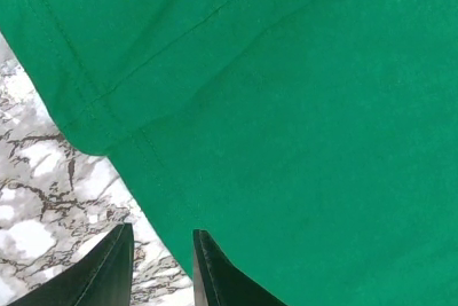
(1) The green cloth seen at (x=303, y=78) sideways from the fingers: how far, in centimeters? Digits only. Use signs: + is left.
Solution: -5.8
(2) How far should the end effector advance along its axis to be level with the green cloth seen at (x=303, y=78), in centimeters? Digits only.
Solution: 6.8
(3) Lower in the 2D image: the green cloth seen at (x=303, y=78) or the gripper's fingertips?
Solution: the gripper's fingertips
